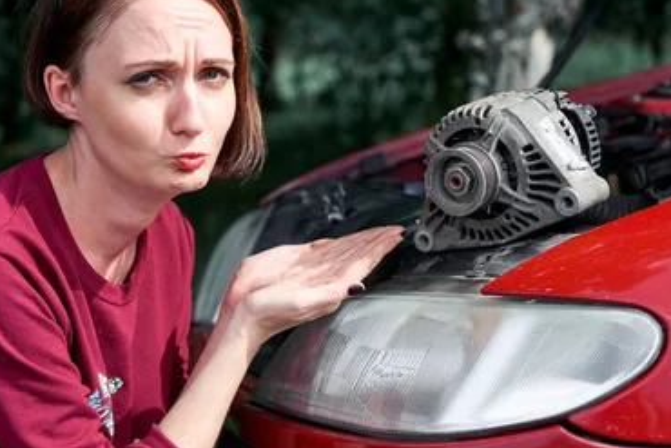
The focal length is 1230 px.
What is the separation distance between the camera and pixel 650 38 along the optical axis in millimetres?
8831

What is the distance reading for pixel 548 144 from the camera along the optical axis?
1861mm

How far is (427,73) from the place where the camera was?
8595 mm

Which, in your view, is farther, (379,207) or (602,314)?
(379,207)

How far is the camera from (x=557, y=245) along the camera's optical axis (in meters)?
1.78

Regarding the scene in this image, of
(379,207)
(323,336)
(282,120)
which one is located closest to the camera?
(323,336)

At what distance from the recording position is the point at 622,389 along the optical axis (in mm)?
1551

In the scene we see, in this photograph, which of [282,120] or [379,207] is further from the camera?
[282,120]

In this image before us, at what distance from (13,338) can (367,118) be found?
24.7ft

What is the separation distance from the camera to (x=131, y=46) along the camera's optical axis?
6.00ft

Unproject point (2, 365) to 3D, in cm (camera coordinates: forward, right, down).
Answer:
(173, -47, 20)

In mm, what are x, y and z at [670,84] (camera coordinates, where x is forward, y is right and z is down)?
(2947, 790, -329)

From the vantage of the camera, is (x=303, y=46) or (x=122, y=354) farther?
(x=303, y=46)

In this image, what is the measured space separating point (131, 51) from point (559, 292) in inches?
28.3

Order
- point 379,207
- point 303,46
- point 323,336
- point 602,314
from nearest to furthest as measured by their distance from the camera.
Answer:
point 602,314
point 323,336
point 379,207
point 303,46

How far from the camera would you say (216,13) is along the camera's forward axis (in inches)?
76.2

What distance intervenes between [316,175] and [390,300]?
39.5 inches

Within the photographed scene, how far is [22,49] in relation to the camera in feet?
7.44

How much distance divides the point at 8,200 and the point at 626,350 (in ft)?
3.09

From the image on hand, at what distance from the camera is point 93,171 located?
6.36 ft

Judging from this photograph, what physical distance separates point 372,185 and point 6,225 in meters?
1.03

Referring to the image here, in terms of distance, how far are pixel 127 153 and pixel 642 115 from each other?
128cm

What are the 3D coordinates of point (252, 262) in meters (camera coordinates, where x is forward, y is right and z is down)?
(2.13, -0.14, 0.07)
